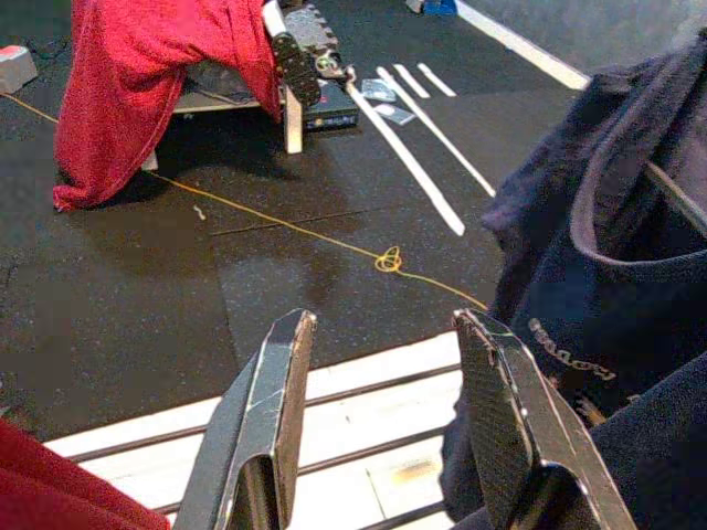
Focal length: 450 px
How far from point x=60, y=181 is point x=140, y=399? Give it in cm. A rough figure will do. They're about 78 centimetres apart.
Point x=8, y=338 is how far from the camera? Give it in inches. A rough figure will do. Roughly 36 inches.
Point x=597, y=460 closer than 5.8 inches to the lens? Yes.
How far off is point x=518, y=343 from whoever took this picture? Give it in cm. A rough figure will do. Around 9 centimetres.
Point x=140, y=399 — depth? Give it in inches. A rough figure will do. About 34 inches from the camera.
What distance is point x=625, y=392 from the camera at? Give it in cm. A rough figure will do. The depth is 31 centimetres.
